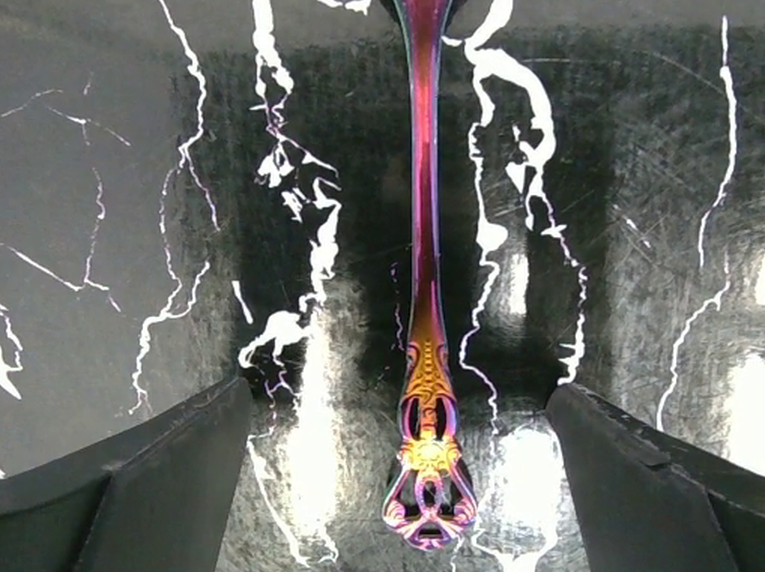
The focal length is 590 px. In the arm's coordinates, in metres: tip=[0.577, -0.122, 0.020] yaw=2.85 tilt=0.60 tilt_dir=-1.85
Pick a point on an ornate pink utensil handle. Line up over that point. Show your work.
Ornate pink utensil handle: at (429, 503)
Spot straight below the gripper: (402, 396)
Error right in the image ≈ 0.007 m
Error up in the image ≈ -0.031 m
Image right, in the arm's axes = (cos(yaw), sin(yaw)) = (cos(2.85), sin(2.85)) = (-0.958, 0.287)
Image up, in the arm's axes = (-sin(yaw), cos(yaw)) = (-0.287, -0.958)
Move = error right × image right + error up × image up = 0.007 × (-0.958, 0.287) + (-0.031) × (-0.287, -0.958) = (0.002, 0.032) m
New position = tip + move = (0.577, -0.122) + (0.002, 0.032) = (0.579, -0.090) m
Distance to move = √(0.002² + 0.032²) = 0.032 m
Lined up before moving (within 0.02 m)? 0.032 ≥ 0.02, so no
